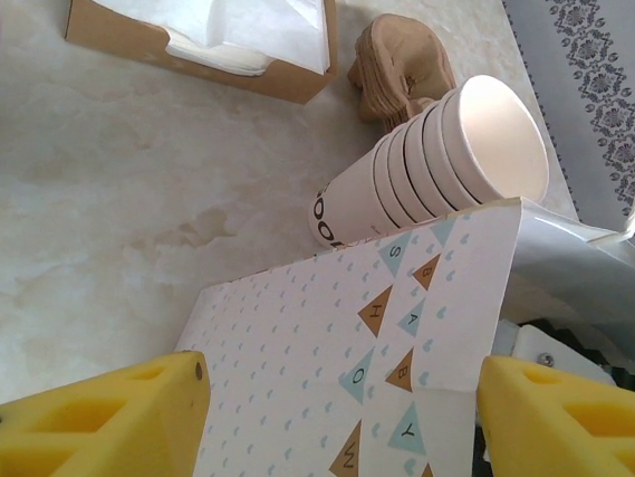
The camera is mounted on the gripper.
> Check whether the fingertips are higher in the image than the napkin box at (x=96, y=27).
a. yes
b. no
b
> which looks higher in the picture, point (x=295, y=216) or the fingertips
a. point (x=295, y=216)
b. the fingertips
a
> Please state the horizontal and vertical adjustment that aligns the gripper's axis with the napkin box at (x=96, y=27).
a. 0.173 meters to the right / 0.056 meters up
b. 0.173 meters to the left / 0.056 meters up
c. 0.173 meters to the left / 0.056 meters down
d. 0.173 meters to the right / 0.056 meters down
b
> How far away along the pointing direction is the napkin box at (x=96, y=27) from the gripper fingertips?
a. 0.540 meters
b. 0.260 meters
b
